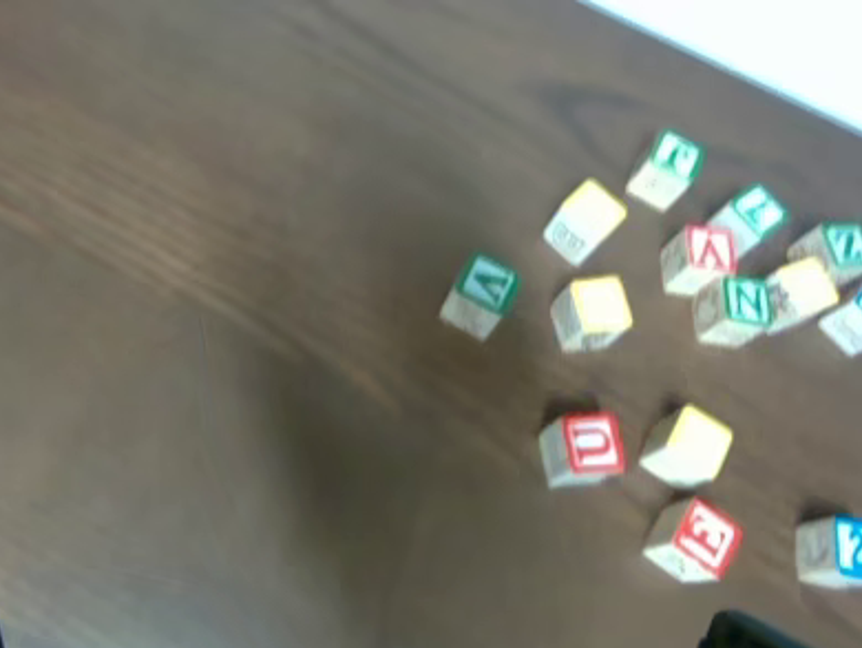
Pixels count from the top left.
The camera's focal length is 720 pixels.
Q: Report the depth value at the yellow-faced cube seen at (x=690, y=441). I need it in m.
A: 0.374 meters
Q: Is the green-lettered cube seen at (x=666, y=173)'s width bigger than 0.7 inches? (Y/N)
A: Y
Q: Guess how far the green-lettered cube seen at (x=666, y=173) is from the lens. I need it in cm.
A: 43.6 centimeters
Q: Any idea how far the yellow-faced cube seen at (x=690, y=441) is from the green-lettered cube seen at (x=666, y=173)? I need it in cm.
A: 17.2 centimeters
